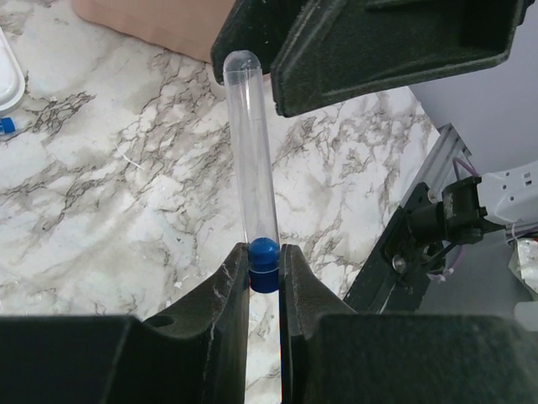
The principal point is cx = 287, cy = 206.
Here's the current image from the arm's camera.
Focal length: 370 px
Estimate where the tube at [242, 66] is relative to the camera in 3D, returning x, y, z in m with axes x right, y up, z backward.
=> [-0.014, 0.043, -0.112]
